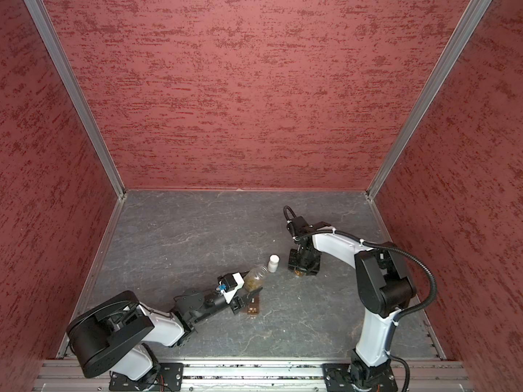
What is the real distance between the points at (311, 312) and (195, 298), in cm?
45.0
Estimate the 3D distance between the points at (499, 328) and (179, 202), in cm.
112.4
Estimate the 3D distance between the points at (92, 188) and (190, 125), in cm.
46.5
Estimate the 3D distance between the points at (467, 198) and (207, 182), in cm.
94.7
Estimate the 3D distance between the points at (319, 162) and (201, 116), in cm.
53.4
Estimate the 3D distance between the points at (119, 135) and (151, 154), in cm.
13.7
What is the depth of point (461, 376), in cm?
77.8
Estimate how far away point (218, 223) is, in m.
1.129
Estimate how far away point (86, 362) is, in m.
0.433
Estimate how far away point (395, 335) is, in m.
0.836
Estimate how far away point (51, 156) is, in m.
0.809
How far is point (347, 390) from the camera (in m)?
0.736
